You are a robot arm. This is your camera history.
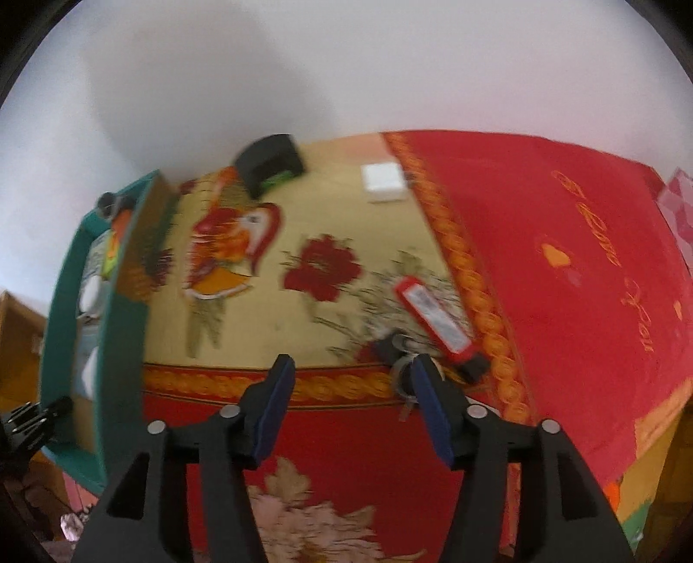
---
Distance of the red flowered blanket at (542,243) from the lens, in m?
0.183 m
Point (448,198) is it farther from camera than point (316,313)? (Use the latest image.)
Yes
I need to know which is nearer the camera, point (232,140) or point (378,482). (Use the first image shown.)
Point (378,482)
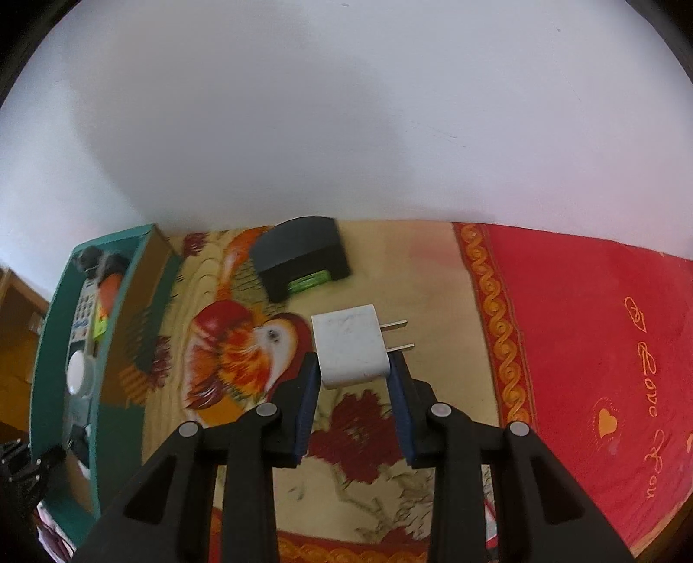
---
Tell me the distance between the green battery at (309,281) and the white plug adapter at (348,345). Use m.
0.083 m
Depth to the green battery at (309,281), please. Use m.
0.186 m
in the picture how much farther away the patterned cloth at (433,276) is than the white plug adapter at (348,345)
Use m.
0.076 m
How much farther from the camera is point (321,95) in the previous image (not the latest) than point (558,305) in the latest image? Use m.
0.047 m
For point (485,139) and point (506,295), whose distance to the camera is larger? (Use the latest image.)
Point (506,295)
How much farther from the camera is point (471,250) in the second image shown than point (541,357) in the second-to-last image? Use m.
0.053 m
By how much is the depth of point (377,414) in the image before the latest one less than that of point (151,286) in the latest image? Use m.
0.031 m
